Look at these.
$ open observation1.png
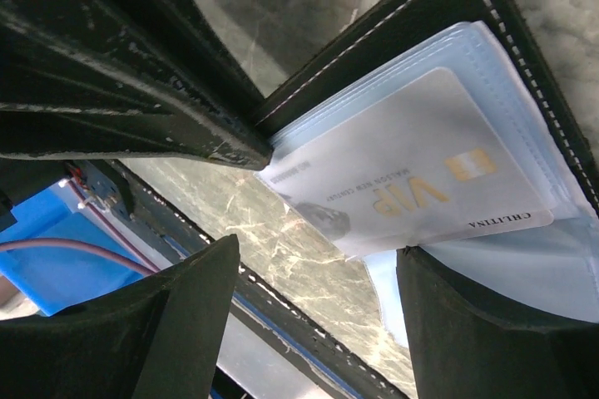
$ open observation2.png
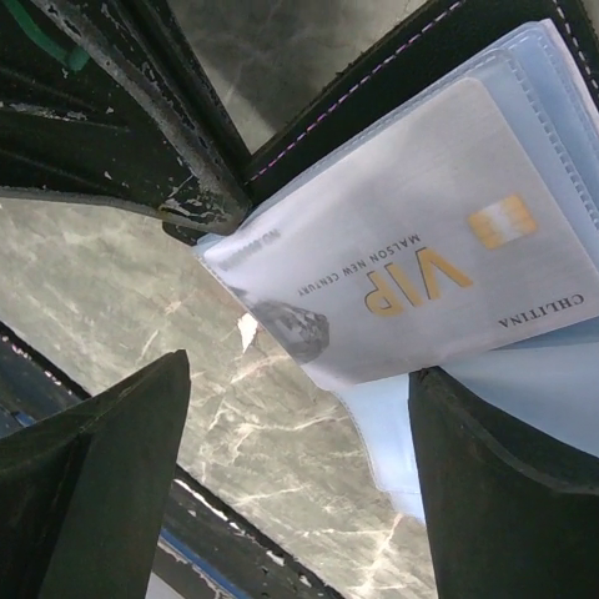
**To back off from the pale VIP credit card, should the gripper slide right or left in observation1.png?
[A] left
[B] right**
A

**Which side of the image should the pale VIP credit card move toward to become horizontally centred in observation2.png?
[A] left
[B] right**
A

